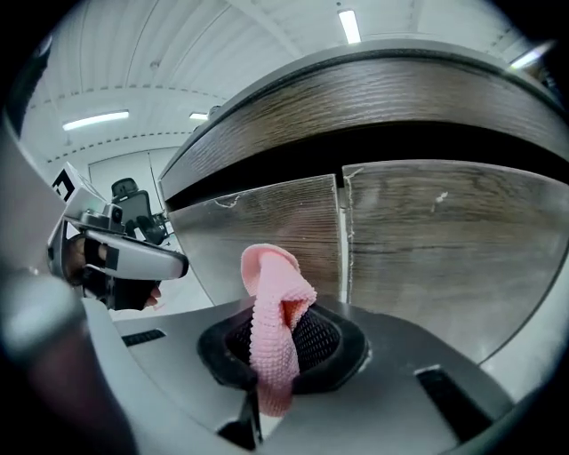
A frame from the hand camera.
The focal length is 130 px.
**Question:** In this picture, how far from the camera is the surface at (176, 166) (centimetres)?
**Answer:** About 18.4 centimetres from the camera.

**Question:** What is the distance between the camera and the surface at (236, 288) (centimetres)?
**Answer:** I'd estimate 23.2 centimetres.

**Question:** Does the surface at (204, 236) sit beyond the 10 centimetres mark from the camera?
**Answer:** Yep

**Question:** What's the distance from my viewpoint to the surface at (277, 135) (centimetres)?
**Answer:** Depth: 9.5 centimetres.

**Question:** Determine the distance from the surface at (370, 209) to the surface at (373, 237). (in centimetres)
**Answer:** Approximately 2.4 centimetres.

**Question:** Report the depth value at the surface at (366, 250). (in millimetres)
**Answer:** That's 102 millimetres.

